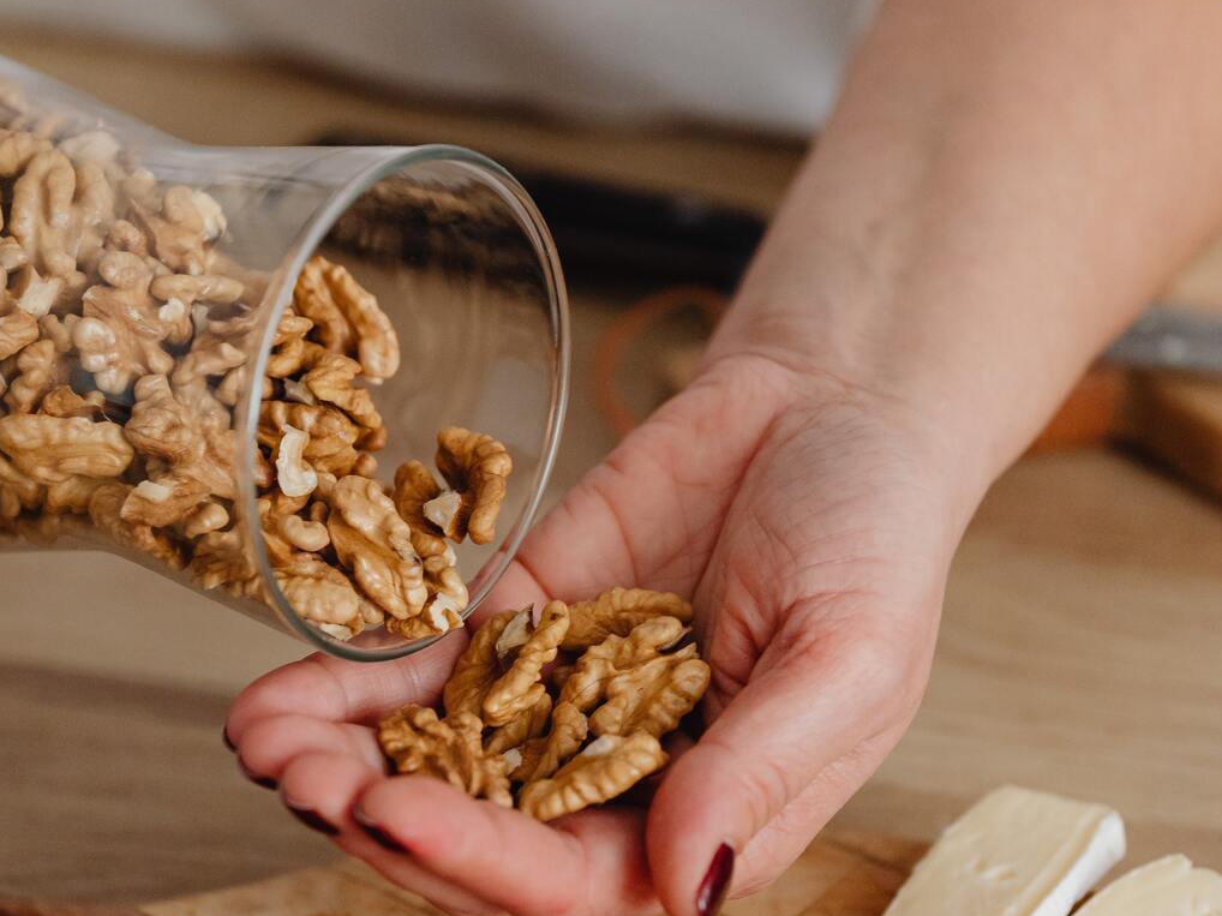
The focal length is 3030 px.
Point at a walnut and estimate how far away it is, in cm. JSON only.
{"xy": [375, 548], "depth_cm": 51.8}
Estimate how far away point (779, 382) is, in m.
0.58
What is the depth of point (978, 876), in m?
0.55
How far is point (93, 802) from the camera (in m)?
0.62
